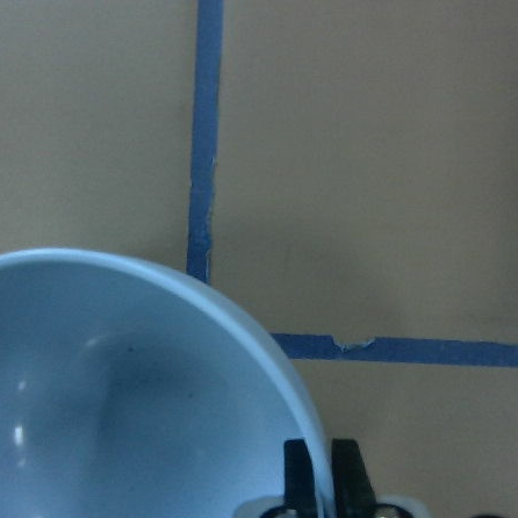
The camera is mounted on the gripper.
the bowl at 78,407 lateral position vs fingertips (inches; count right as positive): -3.5
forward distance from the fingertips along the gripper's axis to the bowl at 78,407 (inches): 1.7
